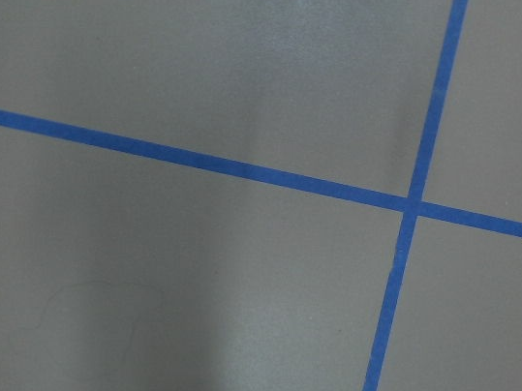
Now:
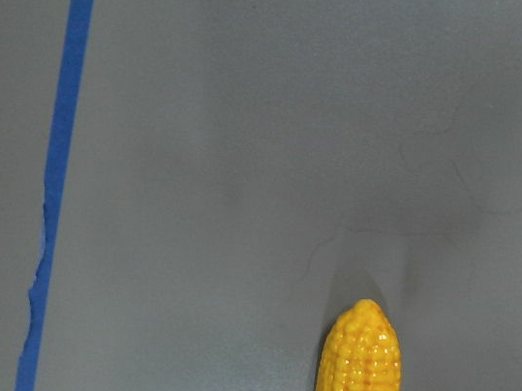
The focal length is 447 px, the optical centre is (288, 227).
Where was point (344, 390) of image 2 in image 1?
out of view
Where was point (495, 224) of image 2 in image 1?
[82, 388]
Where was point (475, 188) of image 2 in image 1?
[64, 364]
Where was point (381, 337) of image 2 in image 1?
out of view
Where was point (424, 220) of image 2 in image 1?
[32, 388]
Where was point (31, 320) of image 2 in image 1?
out of view
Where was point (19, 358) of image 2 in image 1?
out of view
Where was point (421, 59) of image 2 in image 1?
[14, 282]
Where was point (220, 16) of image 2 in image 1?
out of view
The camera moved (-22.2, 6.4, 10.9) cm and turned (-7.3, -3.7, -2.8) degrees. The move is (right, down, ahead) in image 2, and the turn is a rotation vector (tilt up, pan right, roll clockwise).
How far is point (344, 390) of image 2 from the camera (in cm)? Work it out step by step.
In image 1: out of view, so can't triangulate
Depth by eye ~ 19.5 cm
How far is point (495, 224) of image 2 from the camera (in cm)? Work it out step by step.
In image 1: (82, 388)
Lens distortion: small
With the camera's turn undone = (82, 388) rotated by (7.3, 3.7, 2.8) degrees = (117, 314)
Shift in x = 117 - 495 = -378 px
Pixels from centre = 117 - 288 = -171 px
Depth = (focal length * move right - pixels from centre * move ahead) / shift = (447 * (-22.2) - (-171) * 10.9) / (-378) = (-9923.4 - (-1863.9)) / (-378) = -8059.5 / (-378) = 21.3 cm
